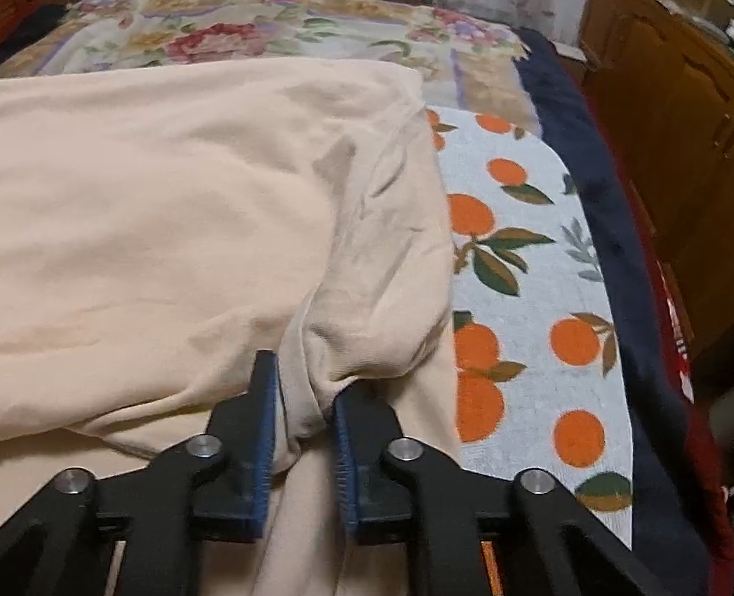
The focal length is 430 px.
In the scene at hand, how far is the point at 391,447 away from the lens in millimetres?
85

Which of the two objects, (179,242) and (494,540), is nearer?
(494,540)

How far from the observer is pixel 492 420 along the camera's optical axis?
134 millimetres

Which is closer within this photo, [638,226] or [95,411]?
[95,411]

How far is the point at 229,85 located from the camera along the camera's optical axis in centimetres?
20.0

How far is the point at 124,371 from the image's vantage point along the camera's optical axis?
0.379 feet

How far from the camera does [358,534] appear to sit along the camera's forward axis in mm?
72

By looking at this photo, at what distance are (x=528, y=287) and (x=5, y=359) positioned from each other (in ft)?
0.641

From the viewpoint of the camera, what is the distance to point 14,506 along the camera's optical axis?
0.299ft

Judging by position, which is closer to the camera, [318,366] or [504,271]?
[318,366]

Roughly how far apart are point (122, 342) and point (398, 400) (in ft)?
0.295

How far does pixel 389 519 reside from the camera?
0.235 feet

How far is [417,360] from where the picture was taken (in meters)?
0.125

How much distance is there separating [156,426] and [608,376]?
0.156 m

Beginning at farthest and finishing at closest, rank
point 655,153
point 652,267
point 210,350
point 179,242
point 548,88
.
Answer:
point 655,153 > point 548,88 > point 652,267 > point 179,242 > point 210,350

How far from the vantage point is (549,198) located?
195mm

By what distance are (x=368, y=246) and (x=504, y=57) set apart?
104.0 centimetres

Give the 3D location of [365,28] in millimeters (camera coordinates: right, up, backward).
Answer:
(18, 670, -935)

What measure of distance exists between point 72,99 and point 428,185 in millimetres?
229

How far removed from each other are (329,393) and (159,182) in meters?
0.124

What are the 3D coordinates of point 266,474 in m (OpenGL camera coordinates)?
(-0.018, -0.035, -0.078)

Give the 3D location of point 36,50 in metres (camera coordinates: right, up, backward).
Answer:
(-0.822, 0.620, -0.717)

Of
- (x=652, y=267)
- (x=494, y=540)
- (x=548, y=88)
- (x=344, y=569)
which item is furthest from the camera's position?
(x=548, y=88)
